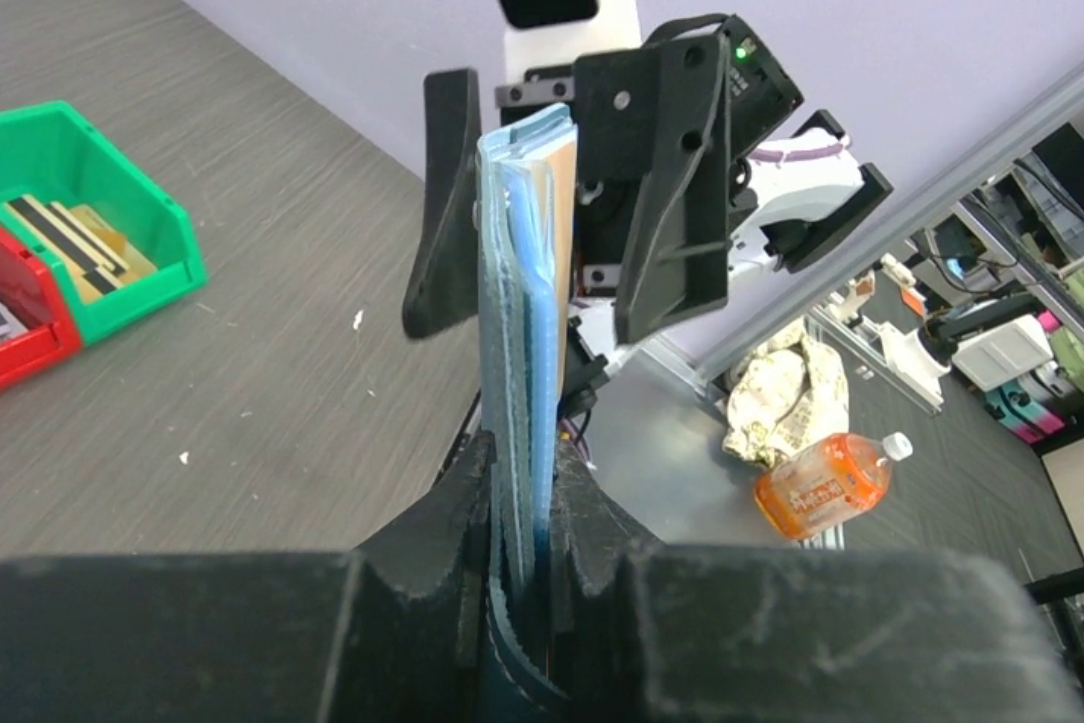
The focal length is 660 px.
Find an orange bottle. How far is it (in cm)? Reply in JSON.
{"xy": [829, 483], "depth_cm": 82.1}
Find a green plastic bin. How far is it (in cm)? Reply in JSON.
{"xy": [20, 152], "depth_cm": 52.9}
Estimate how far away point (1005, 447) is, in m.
4.300
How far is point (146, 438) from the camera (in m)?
0.510
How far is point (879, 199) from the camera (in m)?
0.563
